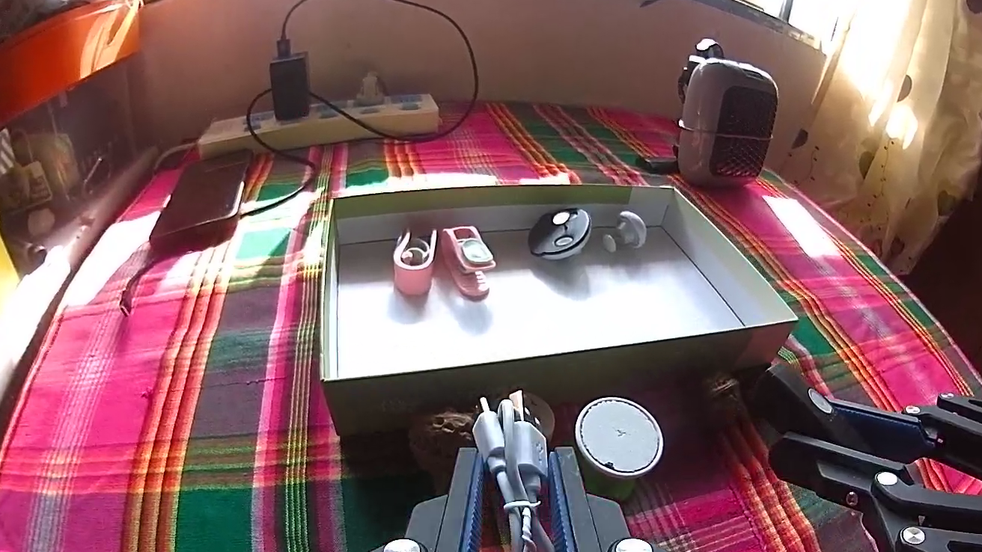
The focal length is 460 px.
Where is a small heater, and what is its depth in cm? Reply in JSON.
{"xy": [727, 125], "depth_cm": 36.3}
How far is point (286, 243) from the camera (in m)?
0.275
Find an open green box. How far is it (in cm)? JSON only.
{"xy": [552, 368], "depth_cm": 18.6}
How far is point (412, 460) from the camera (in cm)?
18.0
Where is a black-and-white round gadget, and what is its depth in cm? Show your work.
Pixel: (560, 233)
Edge pixels: (528, 236), (590, 231)
Apparent size = sqrt((590 - 528)**2 + (236 - 231)**2) = 62 px
Actual size ~ 3.9 cm
Depth = focal length * actual size / apparent size = 460 * 3.9 / 62 = 28.9 cm
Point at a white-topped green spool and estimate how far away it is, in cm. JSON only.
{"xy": [619, 446], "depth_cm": 16.0}
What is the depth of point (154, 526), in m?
0.137
